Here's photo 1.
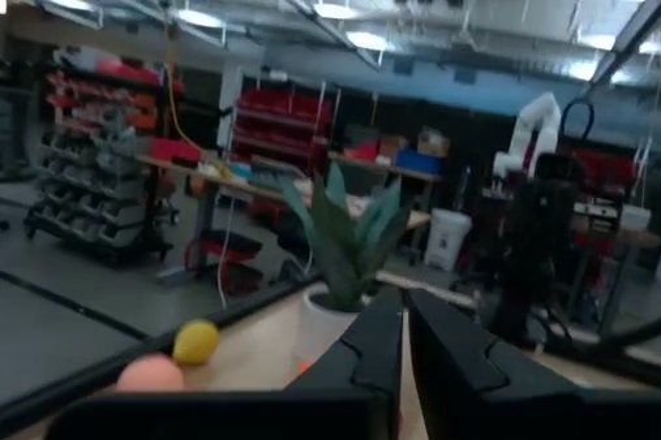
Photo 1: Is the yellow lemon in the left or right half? Left.
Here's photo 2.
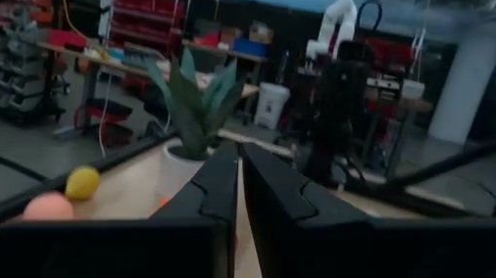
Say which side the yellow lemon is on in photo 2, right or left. Left.
